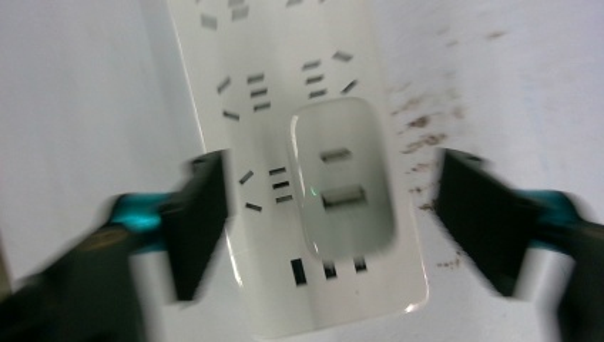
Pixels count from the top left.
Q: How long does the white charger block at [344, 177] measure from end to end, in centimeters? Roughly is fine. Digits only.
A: 8
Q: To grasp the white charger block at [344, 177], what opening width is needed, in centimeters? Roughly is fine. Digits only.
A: 4
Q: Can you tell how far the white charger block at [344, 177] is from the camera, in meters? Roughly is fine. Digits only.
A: 0.15
